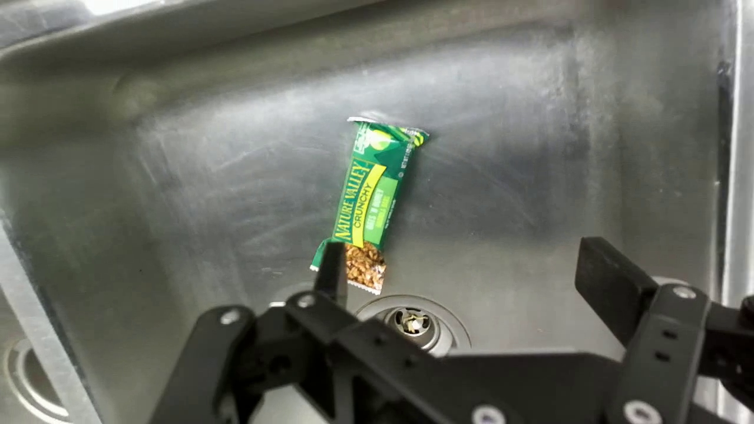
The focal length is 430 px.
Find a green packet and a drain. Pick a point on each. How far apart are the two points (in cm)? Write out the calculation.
Green packet: at (386, 142), depth ≈ 29.9 cm
Drain: at (412, 314), depth ≈ 37.0 cm
Gap in the image plane ≈ 13.9 cm
Depth gap = 37.0 - 29.9 = 7.1 cm
Straight-line distance = sqrt(gap in the image plane^2 + depth gap^2) = sqrt(13.9^2 + 7.1^2) = 15.6 cm
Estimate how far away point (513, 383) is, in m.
0.086
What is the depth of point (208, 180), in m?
0.346
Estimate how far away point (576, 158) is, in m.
0.300
